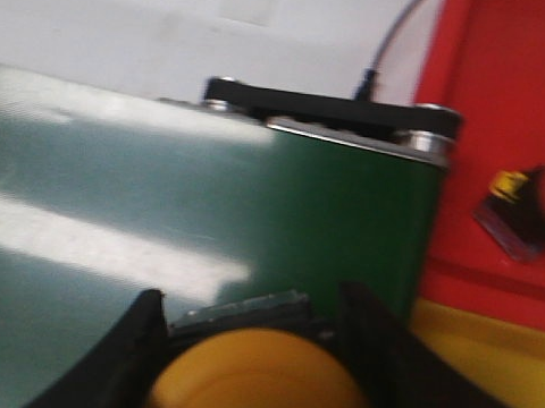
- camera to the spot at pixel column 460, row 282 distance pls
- roughly 10.5 in
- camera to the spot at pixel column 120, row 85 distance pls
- roughly 12.2 in
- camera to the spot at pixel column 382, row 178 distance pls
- roughly 9.2 in
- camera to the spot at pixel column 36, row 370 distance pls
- roughly 8.6 in
